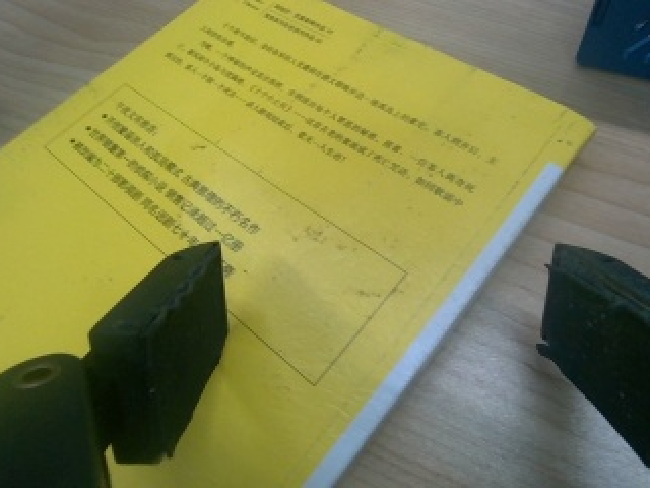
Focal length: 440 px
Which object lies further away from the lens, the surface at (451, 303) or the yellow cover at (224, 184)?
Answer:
Between the surface at (451, 303) and the yellow cover at (224, 184), the greater distance from the camera belongs to the yellow cover at (224, 184).
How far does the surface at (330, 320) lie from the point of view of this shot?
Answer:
Relative to the camera, the surface at (330, 320) sits at a depth of 10.4 cm.
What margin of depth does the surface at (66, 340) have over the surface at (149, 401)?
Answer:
The surface at (66, 340) is more remote from the camera than the surface at (149, 401) by 3.5 cm.
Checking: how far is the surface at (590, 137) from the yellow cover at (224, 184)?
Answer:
The surface at (590, 137) and the yellow cover at (224, 184) are 10.4 cm apart.
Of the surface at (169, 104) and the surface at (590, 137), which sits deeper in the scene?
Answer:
Of the surface at (169, 104) and the surface at (590, 137), the camera is farther from the surface at (169, 104).
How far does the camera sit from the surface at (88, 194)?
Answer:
The distance between the lens and the surface at (88, 194) is 12.2 cm.
